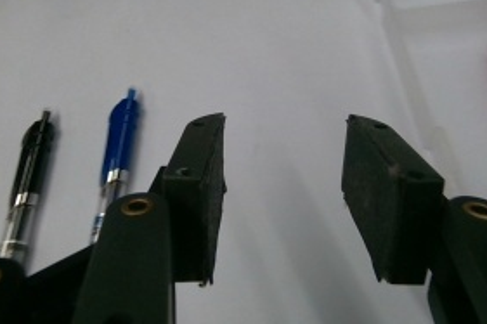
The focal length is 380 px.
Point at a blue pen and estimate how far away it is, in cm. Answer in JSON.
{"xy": [123, 115], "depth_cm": 20.4}
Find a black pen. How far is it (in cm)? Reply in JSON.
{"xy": [40, 134], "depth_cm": 20.5}
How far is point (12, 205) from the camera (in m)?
0.184
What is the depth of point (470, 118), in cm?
18.4
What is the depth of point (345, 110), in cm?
19.8
